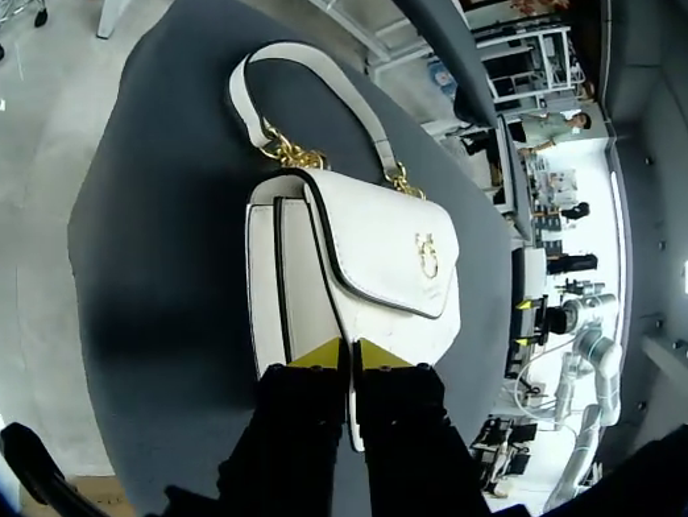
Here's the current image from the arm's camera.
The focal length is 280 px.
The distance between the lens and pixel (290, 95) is 0.184 metres.
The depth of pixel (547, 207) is 4.197 metres.
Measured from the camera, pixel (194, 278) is 0.135 metres away.
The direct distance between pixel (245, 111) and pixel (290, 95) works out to 0.058 metres.
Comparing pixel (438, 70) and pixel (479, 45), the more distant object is pixel (438, 70).
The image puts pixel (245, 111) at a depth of 0.143 metres.
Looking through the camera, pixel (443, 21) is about 0.635 metres away.
